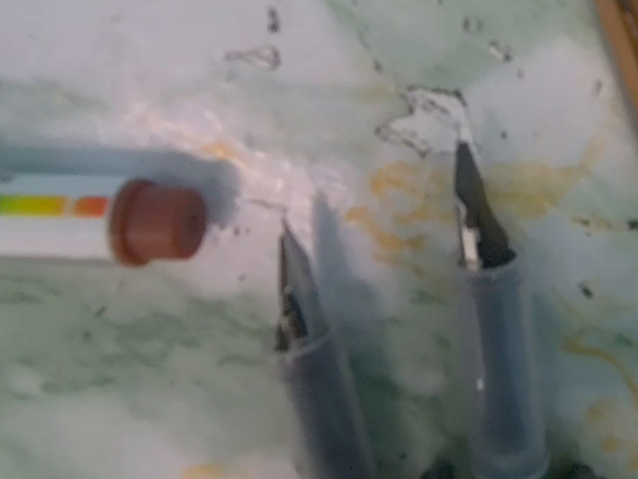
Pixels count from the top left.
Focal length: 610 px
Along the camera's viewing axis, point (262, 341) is 10cm out.
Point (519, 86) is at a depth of 7cm.
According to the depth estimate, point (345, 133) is 8cm from the camera.
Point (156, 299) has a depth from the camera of 10cm.
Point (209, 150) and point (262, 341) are 3cm apart.
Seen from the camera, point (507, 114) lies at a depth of 7cm.
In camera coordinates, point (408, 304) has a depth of 9cm.
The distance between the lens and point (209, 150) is 9cm.
